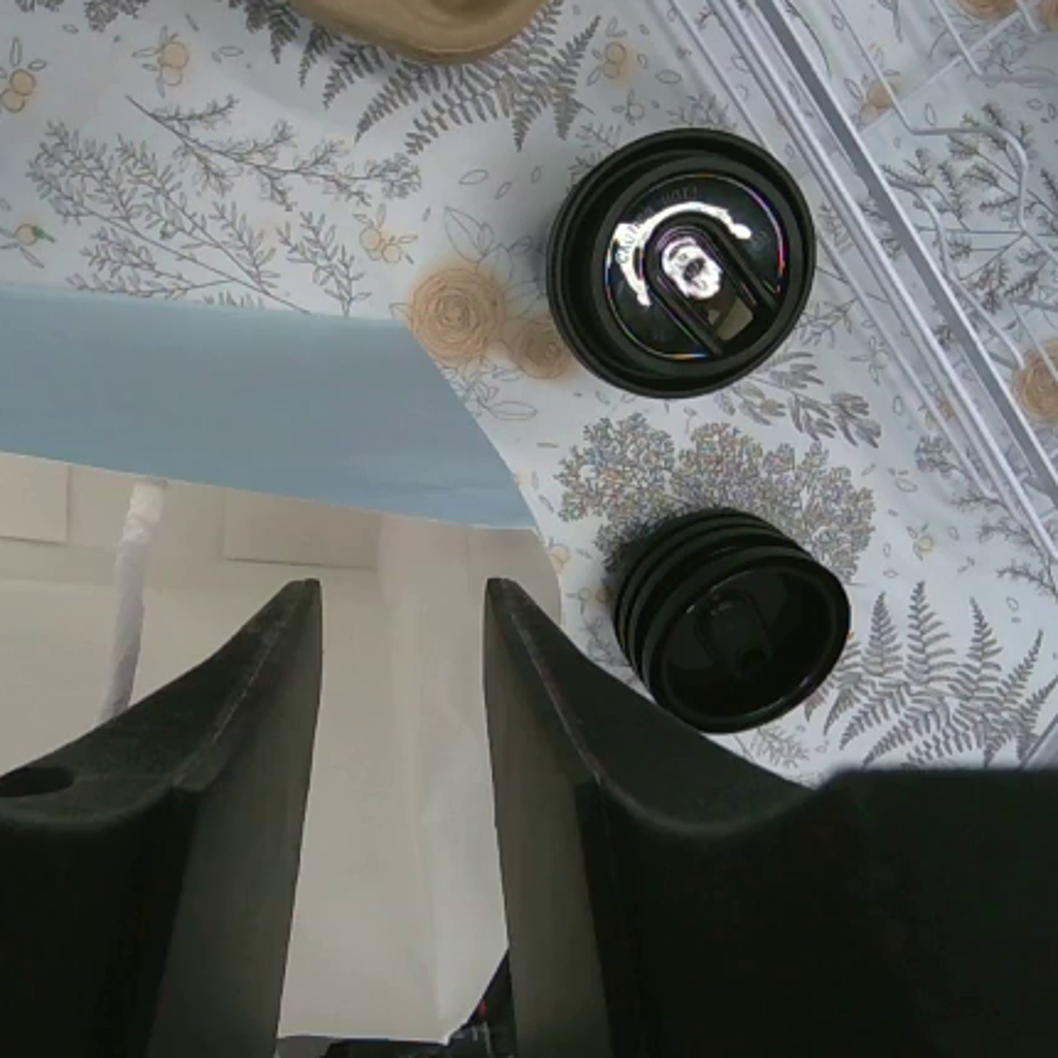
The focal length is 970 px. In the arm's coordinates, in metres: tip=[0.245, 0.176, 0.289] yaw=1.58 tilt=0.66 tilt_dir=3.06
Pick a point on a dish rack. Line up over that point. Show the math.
Dish rack: pixel (995, 158)
Where the gripper would land: (362, 388)
Error right in the image: about 0.276 m
Error up in the image: about 0.099 m
Image right, in the arm's axes = (cos(yaw), sin(yaw)) = (cos(1.58), sin(1.58)) = (-0.009, 1.000)
Image up, in the arm's axes = (-sin(yaw), cos(yaw)) = (-1.000, -0.009)
Move = error right * image right + error up * image up = 0.276 * (-0.009, 1.000) + 0.099 * (-1.000, -0.009) = (-0.101, 0.275) m
New position = tip + move = (0.245, 0.176) + (-0.101, 0.275) = (0.144, 0.451) m
Distance to move = sqrt((-0.101)^2 + 0.275^2) = 0.293 m
Lined up before moving (within 0.02 m)? 0.293 >= 0.02, so no
